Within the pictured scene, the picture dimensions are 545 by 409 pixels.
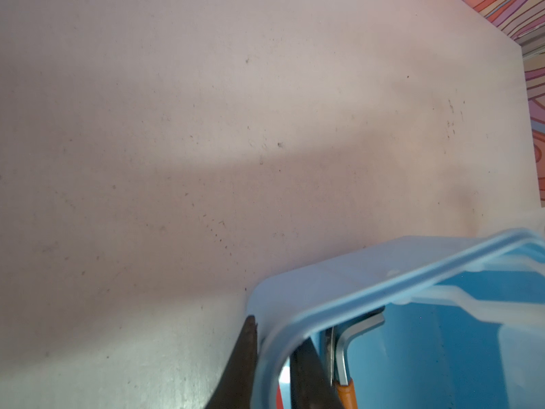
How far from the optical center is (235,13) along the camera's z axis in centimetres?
14.7

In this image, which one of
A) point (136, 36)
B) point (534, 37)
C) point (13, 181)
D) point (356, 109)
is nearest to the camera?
point (13, 181)

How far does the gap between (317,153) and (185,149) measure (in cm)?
9.5

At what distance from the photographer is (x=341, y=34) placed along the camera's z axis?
195 millimetres

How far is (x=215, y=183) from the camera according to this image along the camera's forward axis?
13.4 cm

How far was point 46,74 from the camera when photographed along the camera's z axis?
0.10 m

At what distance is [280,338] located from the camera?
7.6cm

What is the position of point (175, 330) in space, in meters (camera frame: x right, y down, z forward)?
(-0.051, 0.062, 0.121)

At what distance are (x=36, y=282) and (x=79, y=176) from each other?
45 mm

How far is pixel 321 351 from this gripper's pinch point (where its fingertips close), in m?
0.07

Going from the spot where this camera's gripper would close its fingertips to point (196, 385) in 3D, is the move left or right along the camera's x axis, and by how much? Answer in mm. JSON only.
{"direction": "left", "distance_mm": 40}

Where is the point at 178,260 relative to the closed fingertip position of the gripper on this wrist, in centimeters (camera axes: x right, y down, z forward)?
(-5.0, -2.1, 2.8)

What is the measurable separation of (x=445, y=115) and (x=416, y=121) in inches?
2.64

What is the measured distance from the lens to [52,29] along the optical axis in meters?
0.10

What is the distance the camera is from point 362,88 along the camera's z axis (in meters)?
0.20

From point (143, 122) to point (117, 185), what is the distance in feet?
0.11

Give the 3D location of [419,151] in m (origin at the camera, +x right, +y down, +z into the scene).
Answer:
(0.154, -0.052, 0.239)

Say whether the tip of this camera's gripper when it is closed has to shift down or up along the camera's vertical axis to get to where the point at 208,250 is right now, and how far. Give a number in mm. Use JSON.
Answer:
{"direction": "up", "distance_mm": 25}

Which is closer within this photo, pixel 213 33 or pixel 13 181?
pixel 13 181

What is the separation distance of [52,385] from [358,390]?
0.18 metres

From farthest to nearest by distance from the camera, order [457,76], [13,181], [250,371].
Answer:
[457,76]
[13,181]
[250,371]

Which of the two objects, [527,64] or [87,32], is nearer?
[87,32]

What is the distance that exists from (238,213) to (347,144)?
0.355 ft

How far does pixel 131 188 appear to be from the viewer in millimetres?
114

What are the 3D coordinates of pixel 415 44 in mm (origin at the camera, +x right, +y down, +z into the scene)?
(159, -166, 252)

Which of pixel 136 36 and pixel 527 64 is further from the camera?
pixel 527 64

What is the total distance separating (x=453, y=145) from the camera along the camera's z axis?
0.28m
